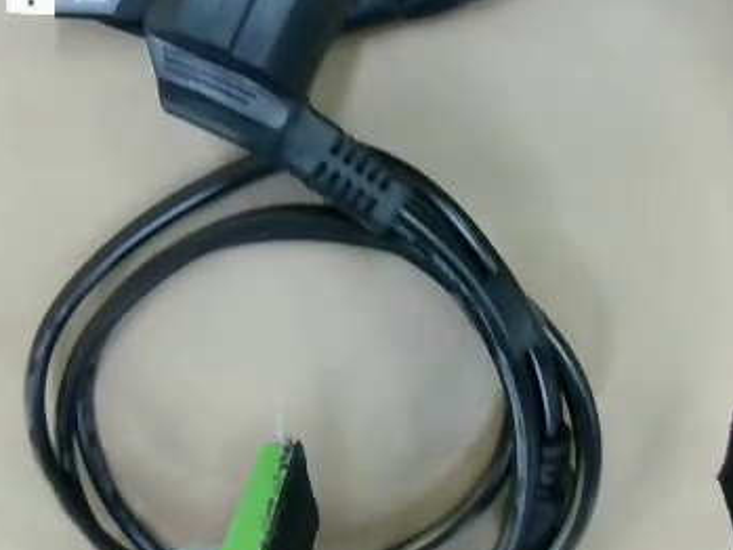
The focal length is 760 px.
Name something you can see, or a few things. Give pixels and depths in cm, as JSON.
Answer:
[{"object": "chunky angled plug", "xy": [240, 30], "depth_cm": 13.3}]

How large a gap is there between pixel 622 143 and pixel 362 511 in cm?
13.0

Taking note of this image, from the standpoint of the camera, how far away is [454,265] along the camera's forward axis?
161mm

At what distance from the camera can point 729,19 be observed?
0.158 m

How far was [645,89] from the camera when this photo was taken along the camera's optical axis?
16.8cm

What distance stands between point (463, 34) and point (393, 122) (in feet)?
0.089

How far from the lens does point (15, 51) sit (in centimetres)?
19.1

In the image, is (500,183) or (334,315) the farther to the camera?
(334,315)

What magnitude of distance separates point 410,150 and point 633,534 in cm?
13.2

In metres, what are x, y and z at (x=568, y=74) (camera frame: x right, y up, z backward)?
(0.048, 0.046, -0.170)

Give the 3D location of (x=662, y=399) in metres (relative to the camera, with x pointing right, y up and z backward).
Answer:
(0.080, -0.035, -0.195)

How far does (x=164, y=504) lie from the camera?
0.238 m

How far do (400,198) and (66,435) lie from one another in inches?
5.45

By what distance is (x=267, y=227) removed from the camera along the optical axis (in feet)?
0.617

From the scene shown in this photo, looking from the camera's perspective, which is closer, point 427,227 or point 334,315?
point 427,227

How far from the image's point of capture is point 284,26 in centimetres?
13.4

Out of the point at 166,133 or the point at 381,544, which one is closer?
the point at 166,133

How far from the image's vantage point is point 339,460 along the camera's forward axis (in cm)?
21.9
